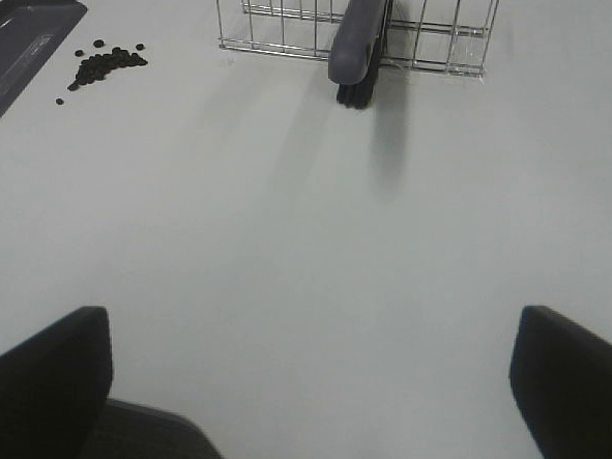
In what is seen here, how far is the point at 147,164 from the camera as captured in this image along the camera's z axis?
483 millimetres

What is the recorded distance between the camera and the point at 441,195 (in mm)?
454

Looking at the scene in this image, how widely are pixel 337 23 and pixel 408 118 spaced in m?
0.189

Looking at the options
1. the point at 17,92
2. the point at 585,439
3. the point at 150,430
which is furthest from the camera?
the point at 17,92

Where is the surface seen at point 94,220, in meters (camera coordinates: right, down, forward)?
(-0.179, -0.008, 0.444)

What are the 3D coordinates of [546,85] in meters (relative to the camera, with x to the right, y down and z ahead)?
(0.254, -0.152, 0.544)

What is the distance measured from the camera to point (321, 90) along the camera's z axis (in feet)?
1.793

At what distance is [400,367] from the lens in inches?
14.28

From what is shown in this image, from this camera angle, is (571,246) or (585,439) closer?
(585,439)

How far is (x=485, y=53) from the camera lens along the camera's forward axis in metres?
0.565

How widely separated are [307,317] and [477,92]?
1.037 ft

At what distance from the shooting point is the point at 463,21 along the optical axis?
0.620 m

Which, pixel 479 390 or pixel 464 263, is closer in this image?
pixel 479 390

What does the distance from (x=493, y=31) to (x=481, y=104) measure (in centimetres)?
13.8

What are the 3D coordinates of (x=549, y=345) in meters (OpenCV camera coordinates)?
(0.049, 0.023, 0.106)

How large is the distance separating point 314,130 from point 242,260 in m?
0.164

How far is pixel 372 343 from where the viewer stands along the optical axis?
373mm

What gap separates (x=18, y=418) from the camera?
3.40 inches

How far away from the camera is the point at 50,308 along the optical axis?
395mm

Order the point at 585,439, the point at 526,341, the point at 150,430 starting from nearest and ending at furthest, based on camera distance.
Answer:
the point at 585,439 < the point at 526,341 < the point at 150,430

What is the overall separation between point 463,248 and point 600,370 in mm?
339

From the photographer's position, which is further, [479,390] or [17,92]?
[17,92]

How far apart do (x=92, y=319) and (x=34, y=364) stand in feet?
0.065
